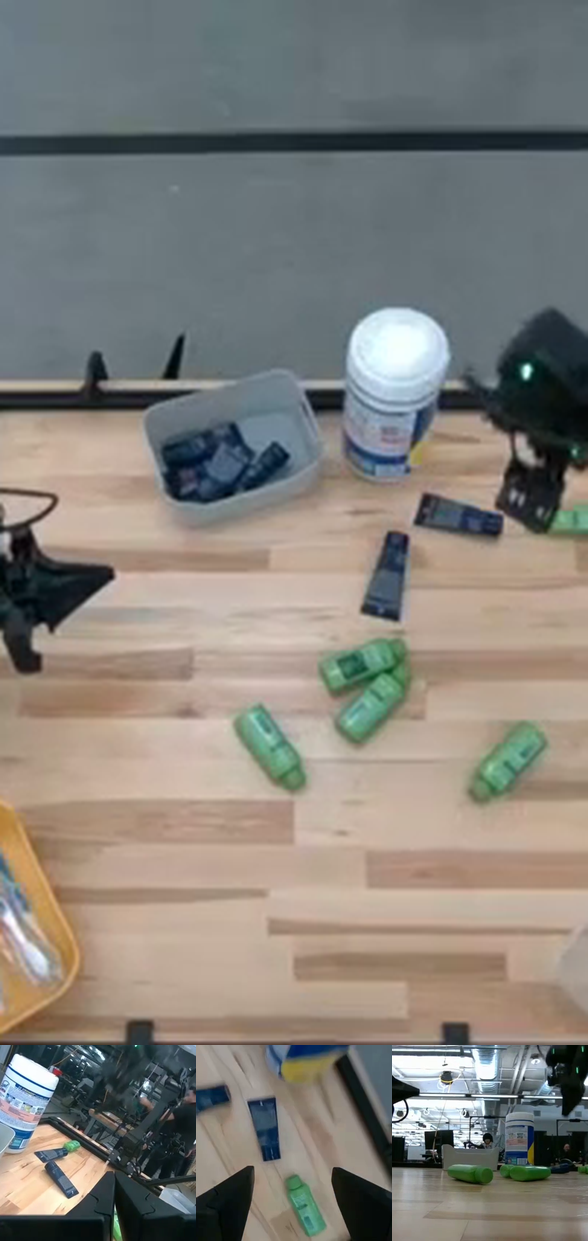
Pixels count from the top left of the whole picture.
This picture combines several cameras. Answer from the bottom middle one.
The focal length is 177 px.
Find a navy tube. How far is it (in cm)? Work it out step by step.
Position in the image: (265, 1127)
Opposite edges: (261, 1098), (269, 1160)
Span in pixels = sqrt((269 - 261)^2 + (1160 - 1098)^2) = 63 px
Real span ≈ 10.1 cm
Distance = focal length * real span / span in pixels = 177 * 10.1 / 63 = 28.4 cm
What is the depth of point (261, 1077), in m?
0.289
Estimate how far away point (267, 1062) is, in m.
0.270
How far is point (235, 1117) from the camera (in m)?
0.283
